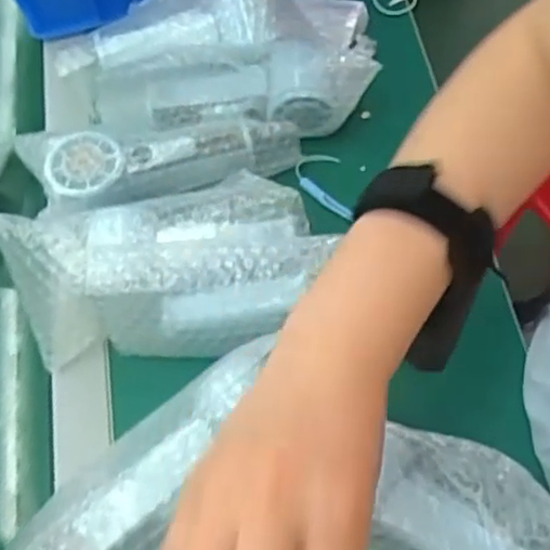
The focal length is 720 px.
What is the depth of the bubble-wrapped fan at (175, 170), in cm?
55.7
